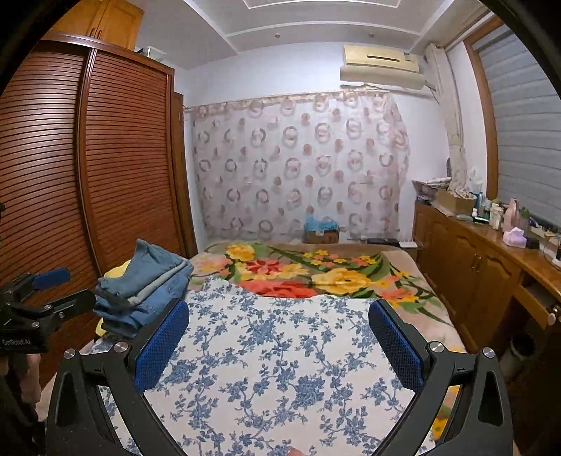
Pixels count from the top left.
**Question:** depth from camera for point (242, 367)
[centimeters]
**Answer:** 33.7 centimeters, roughly.

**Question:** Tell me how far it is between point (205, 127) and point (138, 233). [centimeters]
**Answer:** 159.9 centimeters or so.

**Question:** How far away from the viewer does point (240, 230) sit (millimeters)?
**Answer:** Looks like 2368 millimeters.

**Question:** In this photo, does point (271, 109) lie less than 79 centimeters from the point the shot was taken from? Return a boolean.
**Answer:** False

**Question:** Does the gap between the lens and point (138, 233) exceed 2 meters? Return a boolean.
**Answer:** False

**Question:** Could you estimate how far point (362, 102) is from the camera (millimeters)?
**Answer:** Close to 1697 millimeters.

